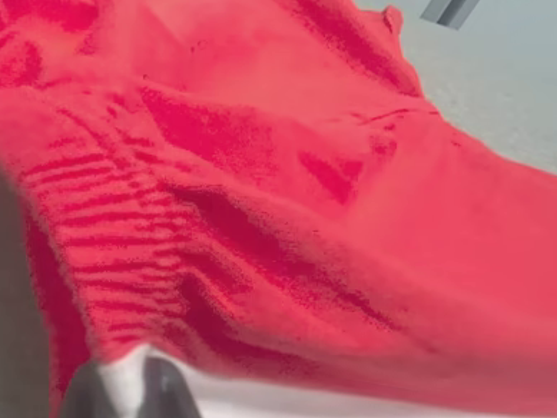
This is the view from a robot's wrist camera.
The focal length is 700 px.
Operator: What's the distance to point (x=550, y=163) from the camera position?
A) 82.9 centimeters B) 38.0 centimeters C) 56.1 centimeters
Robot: B
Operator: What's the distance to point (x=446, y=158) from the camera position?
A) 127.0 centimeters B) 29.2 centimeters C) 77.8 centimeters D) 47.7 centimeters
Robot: B
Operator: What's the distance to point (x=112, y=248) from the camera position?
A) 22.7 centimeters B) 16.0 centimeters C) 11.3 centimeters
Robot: C
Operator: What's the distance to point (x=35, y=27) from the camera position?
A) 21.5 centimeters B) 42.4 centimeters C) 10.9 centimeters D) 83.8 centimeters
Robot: A
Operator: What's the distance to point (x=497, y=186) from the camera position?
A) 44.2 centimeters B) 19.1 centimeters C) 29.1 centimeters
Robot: C
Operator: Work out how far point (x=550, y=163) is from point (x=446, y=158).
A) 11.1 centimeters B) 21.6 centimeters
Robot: A
